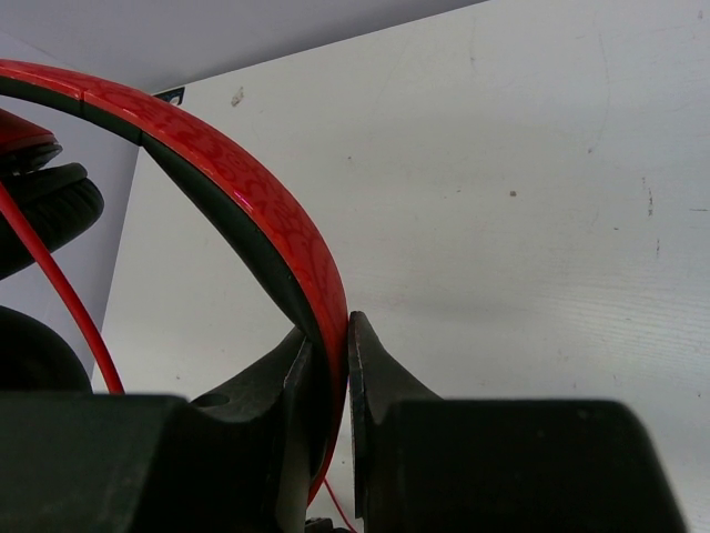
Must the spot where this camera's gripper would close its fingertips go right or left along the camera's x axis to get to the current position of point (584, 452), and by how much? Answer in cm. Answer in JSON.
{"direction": "right", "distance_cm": 2.3}

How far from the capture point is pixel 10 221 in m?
0.115

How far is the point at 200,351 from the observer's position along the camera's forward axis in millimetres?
632

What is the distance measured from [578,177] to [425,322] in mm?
196

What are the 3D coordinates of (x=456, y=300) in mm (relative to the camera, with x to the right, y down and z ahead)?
(100, 27, 430)

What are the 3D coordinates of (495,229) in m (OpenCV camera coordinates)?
(0.135, -0.042, 0.419)

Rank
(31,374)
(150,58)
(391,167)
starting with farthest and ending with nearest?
1. (150,58)
2. (391,167)
3. (31,374)

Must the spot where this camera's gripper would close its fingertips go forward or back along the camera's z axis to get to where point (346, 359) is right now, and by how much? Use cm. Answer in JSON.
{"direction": "back", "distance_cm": 3.2}

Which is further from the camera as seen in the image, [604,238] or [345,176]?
[345,176]

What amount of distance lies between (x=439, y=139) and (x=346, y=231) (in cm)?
14.8

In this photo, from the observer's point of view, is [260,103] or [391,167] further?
[260,103]

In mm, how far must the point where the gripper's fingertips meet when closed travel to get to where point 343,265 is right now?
365

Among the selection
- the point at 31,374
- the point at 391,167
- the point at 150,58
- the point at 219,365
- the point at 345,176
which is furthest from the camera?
the point at 150,58

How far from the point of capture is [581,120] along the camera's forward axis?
1.282 feet

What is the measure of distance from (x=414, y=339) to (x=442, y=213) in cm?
13.3

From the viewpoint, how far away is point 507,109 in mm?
432

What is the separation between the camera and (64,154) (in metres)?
0.754

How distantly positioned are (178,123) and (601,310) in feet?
1.181

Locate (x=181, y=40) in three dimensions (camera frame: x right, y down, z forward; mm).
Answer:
(-261, -349, 646)

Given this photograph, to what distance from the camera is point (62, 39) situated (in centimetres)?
68.7

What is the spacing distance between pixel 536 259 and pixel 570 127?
12.6cm

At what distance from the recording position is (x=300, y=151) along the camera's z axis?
1.921 feet

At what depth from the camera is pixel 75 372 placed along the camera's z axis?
180 millimetres

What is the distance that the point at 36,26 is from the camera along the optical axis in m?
0.662

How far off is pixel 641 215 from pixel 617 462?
0.392m

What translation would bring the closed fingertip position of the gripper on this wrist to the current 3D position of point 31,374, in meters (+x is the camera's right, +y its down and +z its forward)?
(-0.118, 0.022, 0.015)

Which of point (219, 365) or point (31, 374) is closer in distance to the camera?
point (31, 374)
